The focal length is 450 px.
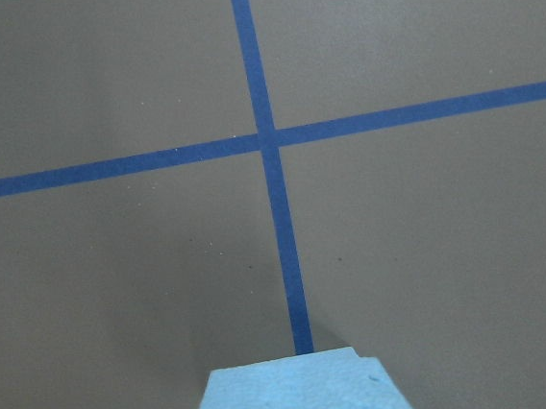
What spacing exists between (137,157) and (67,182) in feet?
0.137

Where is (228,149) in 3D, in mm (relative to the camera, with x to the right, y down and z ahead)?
(-25, -31, 249)

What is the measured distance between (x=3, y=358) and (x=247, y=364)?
13.4 cm

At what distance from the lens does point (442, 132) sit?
0.248 meters

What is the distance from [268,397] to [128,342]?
0.094m

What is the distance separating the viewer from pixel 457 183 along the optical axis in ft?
0.806

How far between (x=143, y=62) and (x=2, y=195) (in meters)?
0.109

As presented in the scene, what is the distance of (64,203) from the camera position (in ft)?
0.813

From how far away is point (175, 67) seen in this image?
25.2cm

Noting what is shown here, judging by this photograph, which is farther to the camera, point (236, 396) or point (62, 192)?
point (62, 192)

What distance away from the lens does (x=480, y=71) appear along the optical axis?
25.0cm

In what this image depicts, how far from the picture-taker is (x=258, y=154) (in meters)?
0.248

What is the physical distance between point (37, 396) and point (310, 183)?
189 millimetres

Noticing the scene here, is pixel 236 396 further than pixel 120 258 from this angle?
No

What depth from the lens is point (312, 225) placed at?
24.5 cm

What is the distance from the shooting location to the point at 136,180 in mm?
248

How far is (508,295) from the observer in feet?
0.792

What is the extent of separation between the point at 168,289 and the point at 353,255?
0.102 metres

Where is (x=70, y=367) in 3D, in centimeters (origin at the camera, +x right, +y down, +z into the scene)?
(-11.0, 8.8, 24.2)

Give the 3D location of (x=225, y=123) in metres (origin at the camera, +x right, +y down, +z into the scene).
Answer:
(-0.027, -0.046, 0.249)
